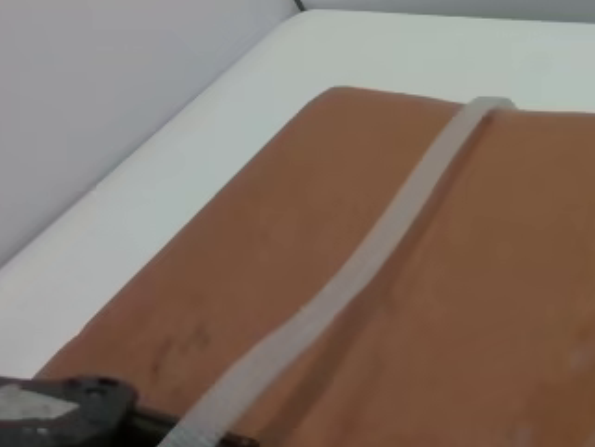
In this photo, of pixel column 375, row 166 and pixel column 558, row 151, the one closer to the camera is pixel column 558, row 151.
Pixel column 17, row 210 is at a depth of 81 centimeters.
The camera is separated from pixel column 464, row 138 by 36 centimeters.
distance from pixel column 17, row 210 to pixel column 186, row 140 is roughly 13 centimeters
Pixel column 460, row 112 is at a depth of 37 centimeters.
